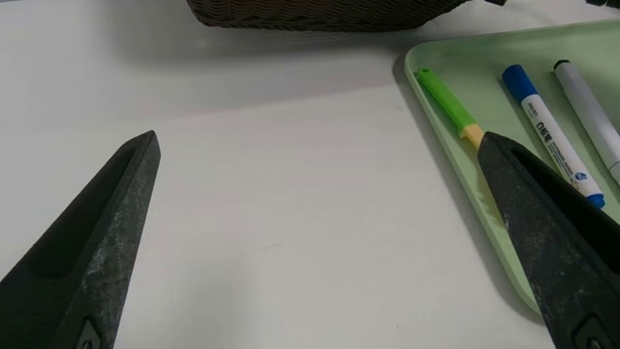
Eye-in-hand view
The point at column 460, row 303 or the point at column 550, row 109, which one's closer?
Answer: point at column 460, row 303
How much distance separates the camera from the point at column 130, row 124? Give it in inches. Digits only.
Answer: 14.0
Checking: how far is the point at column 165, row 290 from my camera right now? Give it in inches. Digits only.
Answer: 11.1
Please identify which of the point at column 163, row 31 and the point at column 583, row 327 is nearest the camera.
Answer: point at column 583, row 327
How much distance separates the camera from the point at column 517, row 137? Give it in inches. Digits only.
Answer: 14.2
